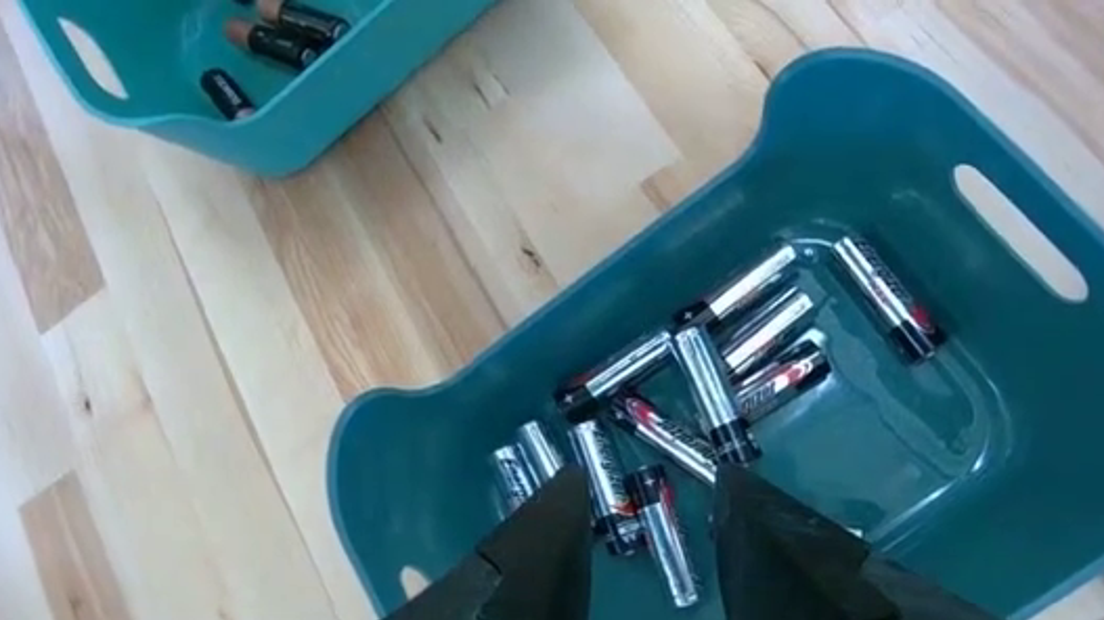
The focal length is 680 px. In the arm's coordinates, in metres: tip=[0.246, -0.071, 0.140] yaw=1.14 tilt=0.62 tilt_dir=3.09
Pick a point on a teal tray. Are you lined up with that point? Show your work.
Teal tray: pixel (989, 453)
Going straight down, the gripper lands at: (719, 520)
Error right in the picture ≈ 0.088 m
Error up in the picture ≈ 0.021 m
Picture right, in the arm's axes = (cos(yaw), sin(yaw)) = (cos(1.14), sin(1.14)) = (0.418, 0.909)
Picture up, in the arm's axes = (-sin(yaw), cos(yaw)) = (-0.909, 0.418)
Move = error right × picture right + error up × picture up = 0.088 × (0.418, 0.909) + 0.021 × (-0.909, 0.418) = (0.018, 0.089) m
New position = tip + move = (0.246, -0.071) + (0.018, 0.089) = (0.264, 0.018) m
Length of the move = √(0.018² + 0.089²) = 0.091 m
Lined up (within 0.02 m)? 0.091 ≥ 0.02, so no
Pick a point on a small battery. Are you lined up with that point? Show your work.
Small battery: pixel (650, 489)
Going straight down, the gripper lands at: (719, 520)
Error right in the picture ≈ -0.023 m
Error up in the picture ≈ 0.011 m
Picture right, in the arm's axes = (cos(yaw), sin(yaw)) = (cos(1.14), sin(1.14)) = (0.418, 0.909)
Picture up, in the arm's axes = (-sin(yaw), cos(yaw)) = (-0.909, 0.418)
Move = error right × picture right + error up × picture up = -0.023 × (0.418, 0.909) + 0.011 × (-0.909, 0.418) = (-0.020, -0.016) m
New position = tip + move = (0.246, -0.071) + (-0.020, -0.016) = (0.226, -0.087) m
Length of the move = √((-0.020)² + (-0.016)²) = 0.026 m
Lined up (within 0.02 m)? 0.026 ≥ 0.02, so no
